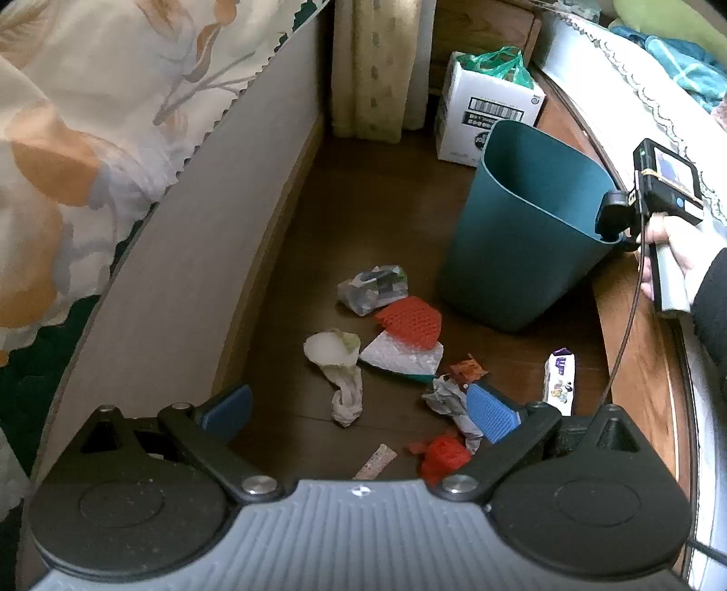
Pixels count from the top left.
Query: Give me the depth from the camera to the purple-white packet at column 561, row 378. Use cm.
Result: Around 47.7 cm
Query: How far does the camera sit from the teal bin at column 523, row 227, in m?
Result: Around 0.371 m
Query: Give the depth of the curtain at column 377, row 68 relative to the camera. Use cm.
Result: Around 60.5 cm
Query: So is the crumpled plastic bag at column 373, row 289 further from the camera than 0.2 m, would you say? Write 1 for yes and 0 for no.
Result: 1
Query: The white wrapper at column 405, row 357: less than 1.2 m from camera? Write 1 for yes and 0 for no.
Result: 1
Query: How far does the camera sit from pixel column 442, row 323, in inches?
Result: Around 22.2 in
